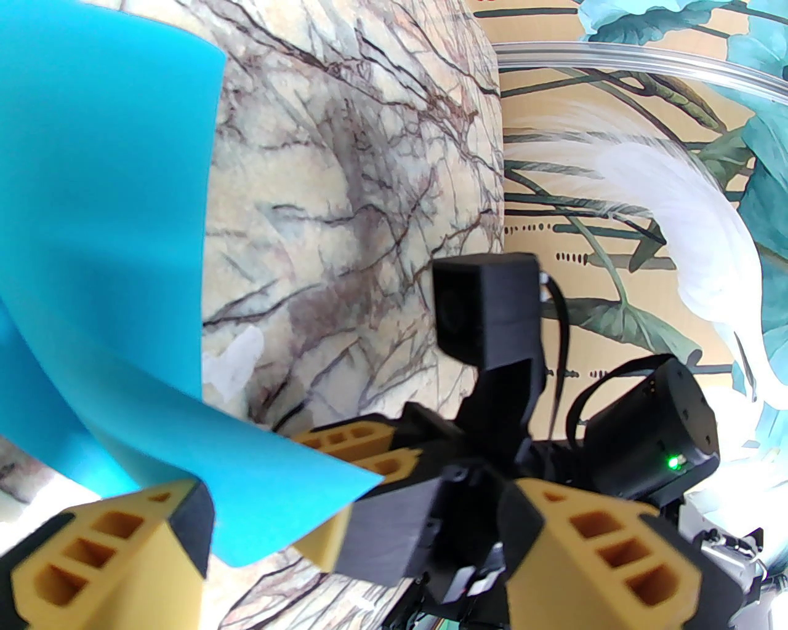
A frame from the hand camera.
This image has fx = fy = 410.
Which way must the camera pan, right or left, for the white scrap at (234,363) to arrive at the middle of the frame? left
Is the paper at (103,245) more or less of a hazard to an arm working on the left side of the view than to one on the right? more
